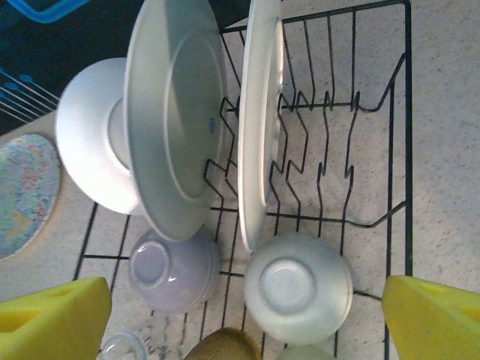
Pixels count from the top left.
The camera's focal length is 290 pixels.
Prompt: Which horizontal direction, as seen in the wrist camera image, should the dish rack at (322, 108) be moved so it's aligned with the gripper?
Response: Left

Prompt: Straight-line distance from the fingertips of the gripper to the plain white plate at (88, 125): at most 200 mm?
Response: No

